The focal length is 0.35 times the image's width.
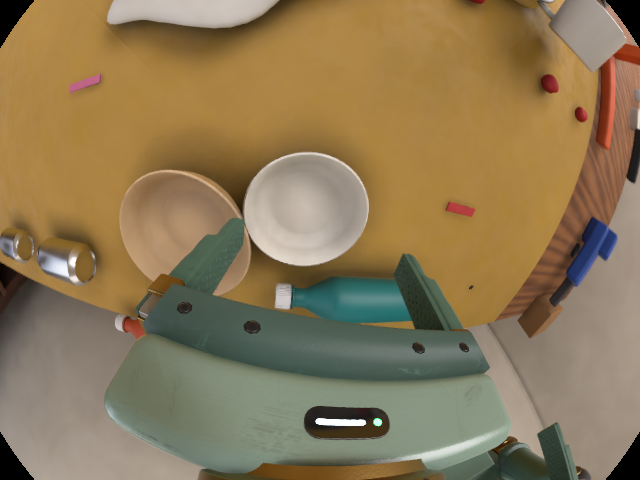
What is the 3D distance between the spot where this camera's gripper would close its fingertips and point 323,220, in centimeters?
7.1

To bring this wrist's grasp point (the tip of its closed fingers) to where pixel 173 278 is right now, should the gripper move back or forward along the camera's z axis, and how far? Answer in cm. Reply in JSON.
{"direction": "back", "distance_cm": 7.9}

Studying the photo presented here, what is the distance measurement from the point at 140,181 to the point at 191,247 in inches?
3.89

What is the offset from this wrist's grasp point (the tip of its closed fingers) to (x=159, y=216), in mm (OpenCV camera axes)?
(-169, -31, 38)

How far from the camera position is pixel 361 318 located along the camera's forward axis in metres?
0.235

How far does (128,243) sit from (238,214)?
5.07 inches

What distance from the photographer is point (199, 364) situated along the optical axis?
0.040m

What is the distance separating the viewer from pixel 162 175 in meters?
0.148

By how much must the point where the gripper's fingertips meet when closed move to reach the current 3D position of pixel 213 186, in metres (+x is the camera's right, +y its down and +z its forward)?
(-0.081, -0.045, -0.004)

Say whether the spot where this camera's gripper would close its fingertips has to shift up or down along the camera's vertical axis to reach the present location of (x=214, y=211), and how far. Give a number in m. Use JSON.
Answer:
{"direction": "up", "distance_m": 0.034}

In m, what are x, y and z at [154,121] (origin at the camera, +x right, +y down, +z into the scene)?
(-0.152, -0.109, 0.147)

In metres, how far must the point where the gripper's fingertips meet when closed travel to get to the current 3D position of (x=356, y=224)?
0.065

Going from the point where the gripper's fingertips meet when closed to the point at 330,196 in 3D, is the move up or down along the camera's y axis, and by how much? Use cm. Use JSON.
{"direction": "up", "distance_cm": 4.6}

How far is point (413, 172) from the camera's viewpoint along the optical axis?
0.678 feet

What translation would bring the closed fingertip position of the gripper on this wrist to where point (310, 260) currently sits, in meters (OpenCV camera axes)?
(-0.012, 0.014, 0.065)

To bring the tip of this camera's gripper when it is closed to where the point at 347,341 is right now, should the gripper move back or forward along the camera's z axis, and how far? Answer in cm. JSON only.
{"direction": "back", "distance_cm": 9.4}

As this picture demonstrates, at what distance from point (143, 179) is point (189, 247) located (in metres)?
0.099

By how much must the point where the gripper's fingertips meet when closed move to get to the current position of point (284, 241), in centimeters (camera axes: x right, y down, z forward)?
(-3.8, -0.5, 6.8)

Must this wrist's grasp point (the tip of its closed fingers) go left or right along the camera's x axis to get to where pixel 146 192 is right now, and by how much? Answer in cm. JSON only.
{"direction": "left", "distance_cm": 16.4}

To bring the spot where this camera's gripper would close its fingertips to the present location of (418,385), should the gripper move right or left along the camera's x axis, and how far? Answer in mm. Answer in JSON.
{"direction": "right", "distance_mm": 24}
